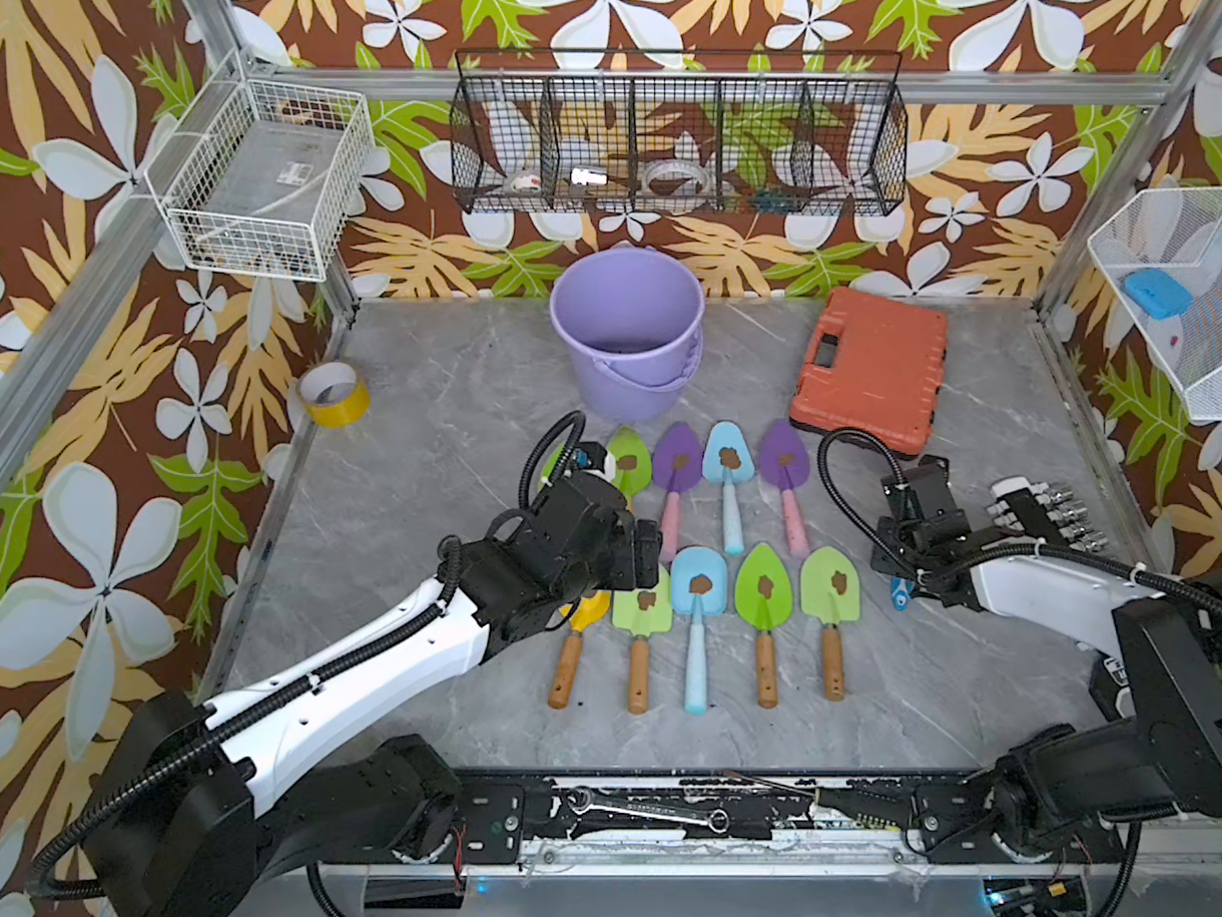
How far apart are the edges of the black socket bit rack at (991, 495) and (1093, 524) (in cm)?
13.4
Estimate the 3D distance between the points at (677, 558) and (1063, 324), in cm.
79.0
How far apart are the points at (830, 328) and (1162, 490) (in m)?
0.495
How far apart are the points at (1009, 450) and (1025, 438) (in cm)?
3.2
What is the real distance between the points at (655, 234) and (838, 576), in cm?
57.8
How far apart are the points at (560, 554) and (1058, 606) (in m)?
0.395
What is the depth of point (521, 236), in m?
1.162
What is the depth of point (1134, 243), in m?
1.047
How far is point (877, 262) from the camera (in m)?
1.197
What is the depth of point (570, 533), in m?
0.605
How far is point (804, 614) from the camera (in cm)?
89.2
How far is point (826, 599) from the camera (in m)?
0.905
